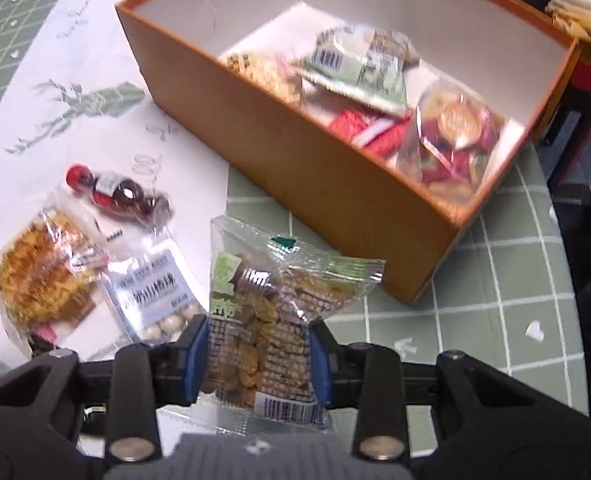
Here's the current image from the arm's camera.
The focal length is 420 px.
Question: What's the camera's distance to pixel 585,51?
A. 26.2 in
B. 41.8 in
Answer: A. 26.2 in

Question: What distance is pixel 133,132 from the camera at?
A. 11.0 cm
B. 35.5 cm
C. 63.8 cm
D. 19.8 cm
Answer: B. 35.5 cm

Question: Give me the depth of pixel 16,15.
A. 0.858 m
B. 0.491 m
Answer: B. 0.491 m

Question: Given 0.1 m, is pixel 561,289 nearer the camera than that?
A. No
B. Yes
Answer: A. No

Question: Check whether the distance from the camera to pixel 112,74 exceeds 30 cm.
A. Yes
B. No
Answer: A. Yes

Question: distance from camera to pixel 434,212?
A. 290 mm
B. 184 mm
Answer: B. 184 mm

